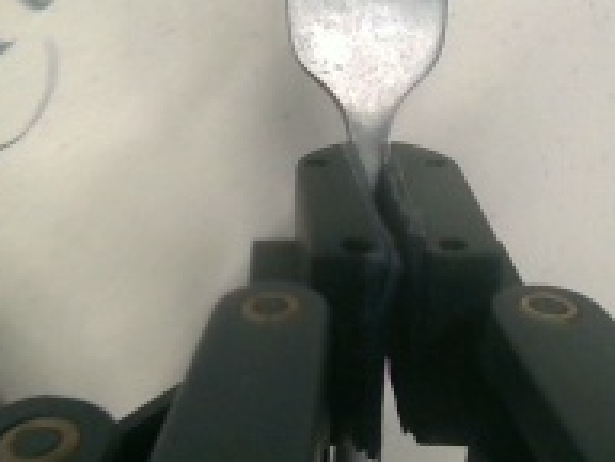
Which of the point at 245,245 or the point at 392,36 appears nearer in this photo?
the point at 392,36

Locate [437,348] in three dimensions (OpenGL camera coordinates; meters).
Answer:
(0.017, -0.015, -0.088)

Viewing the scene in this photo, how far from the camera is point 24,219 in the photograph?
126mm

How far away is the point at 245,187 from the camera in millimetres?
134

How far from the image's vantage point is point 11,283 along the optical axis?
12.7 centimetres

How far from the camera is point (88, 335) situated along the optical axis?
130 millimetres

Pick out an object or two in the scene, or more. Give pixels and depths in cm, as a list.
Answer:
- metal fork (373, 8): 10.9 cm

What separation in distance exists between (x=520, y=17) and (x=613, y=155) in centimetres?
3.6

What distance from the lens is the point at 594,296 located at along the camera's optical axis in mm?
153

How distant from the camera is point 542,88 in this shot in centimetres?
14.5

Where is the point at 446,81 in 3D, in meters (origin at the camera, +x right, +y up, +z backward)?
(0.028, 0.030, -0.140)

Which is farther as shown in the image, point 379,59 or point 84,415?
point 379,59

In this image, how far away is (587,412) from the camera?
0.207 ft

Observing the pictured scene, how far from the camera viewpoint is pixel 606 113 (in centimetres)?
14.9

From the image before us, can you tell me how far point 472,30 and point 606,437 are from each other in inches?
3.92

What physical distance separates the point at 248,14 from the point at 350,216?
5.3 cm

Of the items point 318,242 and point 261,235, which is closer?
point 318,242
